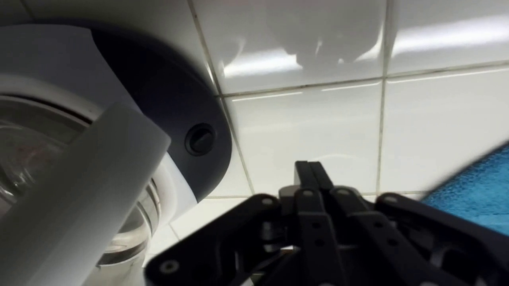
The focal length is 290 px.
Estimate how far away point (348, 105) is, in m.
0.20
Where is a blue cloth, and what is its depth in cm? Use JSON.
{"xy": [477, 195], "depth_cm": 22.2}
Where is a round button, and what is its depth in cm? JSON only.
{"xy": [200, 138], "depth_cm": 20.2}
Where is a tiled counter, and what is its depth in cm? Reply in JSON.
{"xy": [306, 122], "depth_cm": 21.9}
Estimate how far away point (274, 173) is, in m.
0.26
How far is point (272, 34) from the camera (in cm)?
17.9
